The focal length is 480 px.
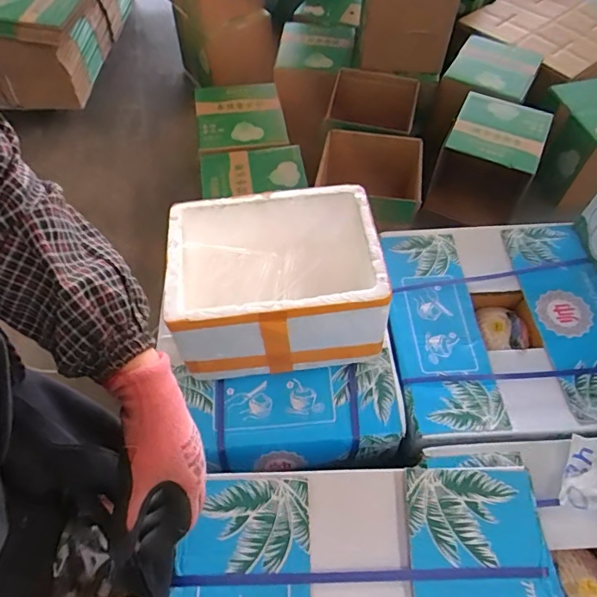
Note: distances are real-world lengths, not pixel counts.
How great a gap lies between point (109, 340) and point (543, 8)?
2.282m

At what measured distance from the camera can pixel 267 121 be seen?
1470mm

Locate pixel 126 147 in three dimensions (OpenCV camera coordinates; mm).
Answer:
(-659, -577, 1846)

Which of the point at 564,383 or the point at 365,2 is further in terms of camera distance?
the point at 365,2

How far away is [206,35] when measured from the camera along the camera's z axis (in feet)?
5.585

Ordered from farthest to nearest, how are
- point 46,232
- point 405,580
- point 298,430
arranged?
point 298,430
point 405,580
point 46,232

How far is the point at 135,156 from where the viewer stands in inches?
71.35

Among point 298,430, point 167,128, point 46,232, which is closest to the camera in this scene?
point 46,232

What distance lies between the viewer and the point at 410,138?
1.396m

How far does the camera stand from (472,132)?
1.476 meters

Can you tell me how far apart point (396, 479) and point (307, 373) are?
0.313 metres

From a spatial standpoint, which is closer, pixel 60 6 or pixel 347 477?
pixel 347 477

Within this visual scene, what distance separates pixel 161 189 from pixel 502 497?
4.917ft

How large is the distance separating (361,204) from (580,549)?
2.113 ft

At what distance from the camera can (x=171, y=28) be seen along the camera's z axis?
2.090 meters

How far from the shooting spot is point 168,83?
2046mm

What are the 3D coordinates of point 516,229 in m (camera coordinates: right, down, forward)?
(0.476, -0.150, 1.053)

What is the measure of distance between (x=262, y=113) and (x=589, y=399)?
3.774 feet

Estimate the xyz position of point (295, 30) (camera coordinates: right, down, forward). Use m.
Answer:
(-0.011, -0.988, 1.777)

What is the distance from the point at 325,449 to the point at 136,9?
7.169ft

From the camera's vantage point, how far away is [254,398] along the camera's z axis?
87.1 centimetres

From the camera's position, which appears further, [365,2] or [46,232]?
[365,2]

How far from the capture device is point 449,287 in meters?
0.979
